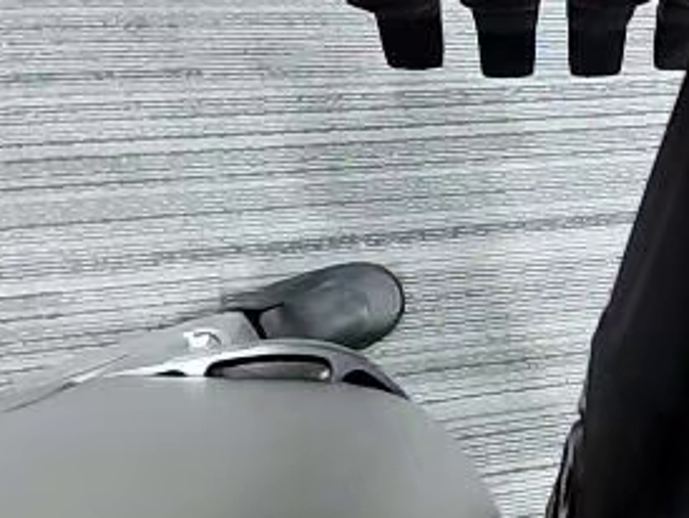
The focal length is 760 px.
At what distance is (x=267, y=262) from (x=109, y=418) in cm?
43.8

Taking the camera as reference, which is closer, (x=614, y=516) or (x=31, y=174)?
(x=614, y=516)

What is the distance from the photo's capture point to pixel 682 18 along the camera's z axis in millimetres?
123

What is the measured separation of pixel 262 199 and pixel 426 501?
1.655 feet

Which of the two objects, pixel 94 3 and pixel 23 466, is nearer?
pixel 23 466

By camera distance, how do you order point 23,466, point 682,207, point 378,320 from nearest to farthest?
point 682,207, point 23,466, point 378,320

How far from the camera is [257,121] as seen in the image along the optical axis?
0.612m

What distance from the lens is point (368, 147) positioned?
2.008 feet

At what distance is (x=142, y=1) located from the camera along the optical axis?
0.613 metres

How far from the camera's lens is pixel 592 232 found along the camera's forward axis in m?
0.616

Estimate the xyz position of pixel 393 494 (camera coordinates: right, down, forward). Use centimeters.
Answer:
(0.9, 3.7, 12.9)

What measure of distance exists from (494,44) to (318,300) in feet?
1.287

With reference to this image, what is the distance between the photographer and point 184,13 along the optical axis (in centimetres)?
61.2

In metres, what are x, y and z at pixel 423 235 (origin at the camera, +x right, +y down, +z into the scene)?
(0.063, -0.018, 0.613)

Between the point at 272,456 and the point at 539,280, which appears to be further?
the point at 539,280

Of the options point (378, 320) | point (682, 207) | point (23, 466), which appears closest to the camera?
point (682, 207)

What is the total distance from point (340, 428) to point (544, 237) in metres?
0.475

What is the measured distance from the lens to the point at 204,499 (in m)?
0.134

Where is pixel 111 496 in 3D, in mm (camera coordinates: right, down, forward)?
(-34, 36, 138)

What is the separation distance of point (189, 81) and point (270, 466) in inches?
19.86

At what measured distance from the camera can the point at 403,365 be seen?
2.019 feet

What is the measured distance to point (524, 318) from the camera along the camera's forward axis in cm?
61.7

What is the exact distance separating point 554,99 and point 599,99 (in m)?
0.041
